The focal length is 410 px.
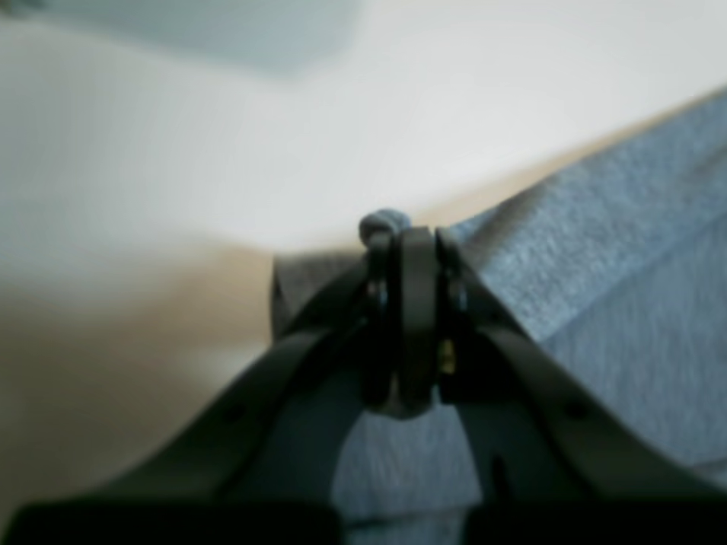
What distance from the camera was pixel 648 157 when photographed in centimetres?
19.5

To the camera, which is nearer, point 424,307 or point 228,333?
point 424,307

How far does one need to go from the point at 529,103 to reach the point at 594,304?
4.22 inches

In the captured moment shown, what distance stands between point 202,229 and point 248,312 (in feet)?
0.159

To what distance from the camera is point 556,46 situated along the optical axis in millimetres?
209

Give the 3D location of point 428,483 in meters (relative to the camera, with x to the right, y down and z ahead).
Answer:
(0.028, 0.089, 0.171)

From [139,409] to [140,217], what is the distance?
0.304 ft

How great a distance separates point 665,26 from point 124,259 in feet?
1.004

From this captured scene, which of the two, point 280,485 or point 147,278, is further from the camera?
point 147,278

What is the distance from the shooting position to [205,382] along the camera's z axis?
0.654 ft

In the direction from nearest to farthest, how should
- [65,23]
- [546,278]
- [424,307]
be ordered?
[424,307]
[546,278]
[65,23]

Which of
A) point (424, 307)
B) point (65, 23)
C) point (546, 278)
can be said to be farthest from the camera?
point (65, 23)

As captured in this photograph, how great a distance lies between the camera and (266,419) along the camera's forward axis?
0.207 ft

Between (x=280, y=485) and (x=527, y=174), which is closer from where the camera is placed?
(x=280, y=485)

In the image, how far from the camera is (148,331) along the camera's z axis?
209 millimetres

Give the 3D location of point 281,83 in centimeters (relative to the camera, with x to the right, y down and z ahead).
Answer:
(-4.2, -9.9, 22.2)

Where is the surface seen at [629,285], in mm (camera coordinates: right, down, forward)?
(122, 6, 177)

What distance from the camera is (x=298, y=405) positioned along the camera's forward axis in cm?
7.0

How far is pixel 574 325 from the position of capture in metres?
0.178

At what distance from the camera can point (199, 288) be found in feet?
0.685

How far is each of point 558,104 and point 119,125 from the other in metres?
0.227

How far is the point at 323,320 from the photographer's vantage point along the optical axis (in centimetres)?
8.9

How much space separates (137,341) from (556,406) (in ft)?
0.661
